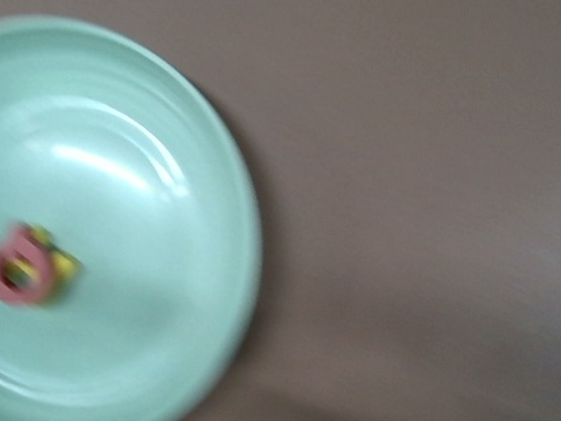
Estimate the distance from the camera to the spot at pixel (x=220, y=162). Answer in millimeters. 240
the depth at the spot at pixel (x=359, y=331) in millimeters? 253
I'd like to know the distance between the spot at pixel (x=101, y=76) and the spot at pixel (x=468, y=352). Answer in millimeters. 221
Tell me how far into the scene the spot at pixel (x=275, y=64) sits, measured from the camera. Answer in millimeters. 259
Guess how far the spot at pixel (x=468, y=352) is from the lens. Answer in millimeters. 250
